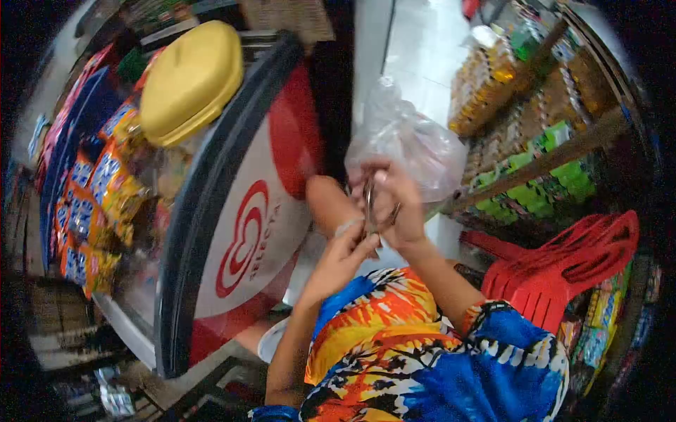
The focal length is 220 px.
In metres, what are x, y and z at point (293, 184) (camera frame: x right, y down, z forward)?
(-0.126, -0.083, 0.602)

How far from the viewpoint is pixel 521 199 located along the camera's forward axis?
1.713 feet

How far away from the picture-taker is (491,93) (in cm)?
67.9

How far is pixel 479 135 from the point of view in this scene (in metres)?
0.899

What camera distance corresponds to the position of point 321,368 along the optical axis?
0.350m

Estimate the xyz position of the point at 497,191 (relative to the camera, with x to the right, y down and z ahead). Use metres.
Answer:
(0.566, -0.080, 0.611)

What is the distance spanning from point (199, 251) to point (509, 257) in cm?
85.4

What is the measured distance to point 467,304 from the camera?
0.913 ft

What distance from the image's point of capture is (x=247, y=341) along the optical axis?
67.5 centimetres

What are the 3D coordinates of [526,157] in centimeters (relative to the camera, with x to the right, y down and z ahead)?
(58.4, -17.6, 46.0)

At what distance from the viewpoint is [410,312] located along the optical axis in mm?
345

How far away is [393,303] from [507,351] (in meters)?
0.250

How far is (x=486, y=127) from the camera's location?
0.822 m

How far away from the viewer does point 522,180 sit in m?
0.468
